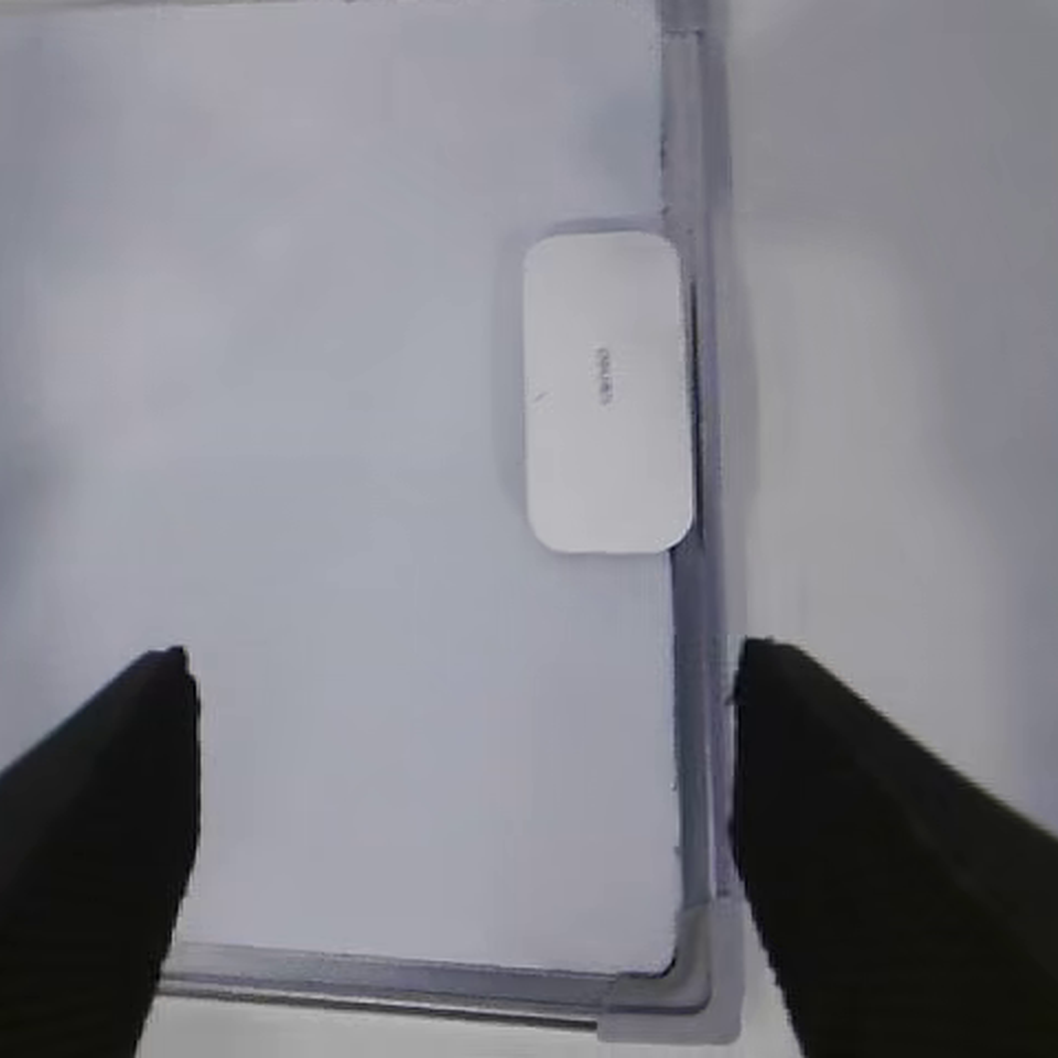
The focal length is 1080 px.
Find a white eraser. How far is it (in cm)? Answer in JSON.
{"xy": [605, 314], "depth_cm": 41.8}
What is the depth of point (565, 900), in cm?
38.8
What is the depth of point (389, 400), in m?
0.453
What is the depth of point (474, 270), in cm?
46.5
